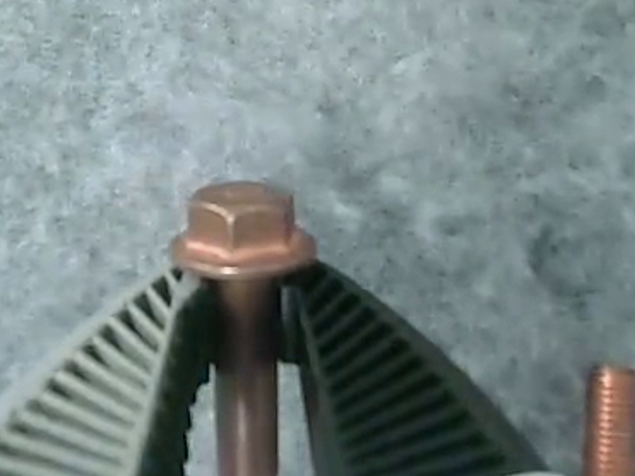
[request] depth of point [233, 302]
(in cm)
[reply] Point [233, 302] has a depth from the camera of 11.4 centimeters.
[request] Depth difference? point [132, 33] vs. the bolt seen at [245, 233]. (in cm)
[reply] Depth-wise, point [132, 33] exceeds the bolt seen at [245, 233] by 4.5 centimeters.
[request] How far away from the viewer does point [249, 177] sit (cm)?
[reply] The estimated depth of point [249, 177] from the camera is 15.5 centimeters.
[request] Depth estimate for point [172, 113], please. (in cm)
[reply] The camera sees point [172, 113] at a depth of 15.6 centimeters.
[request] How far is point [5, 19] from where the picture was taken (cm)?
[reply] In this image, the depth of point [5, 19] is roughly 16.1 centimeters.
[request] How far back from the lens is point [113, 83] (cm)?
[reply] The distance from the camera to point [113, 83] is 15.8 centimeters.
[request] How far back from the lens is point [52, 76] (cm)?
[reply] In this image, the depth of point [52, 76] is roughly 15.9 centimeters.
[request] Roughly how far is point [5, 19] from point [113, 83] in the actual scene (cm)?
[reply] The estimated distance from point [113, 83] to point [5, 19] is 2.8 centimeters.
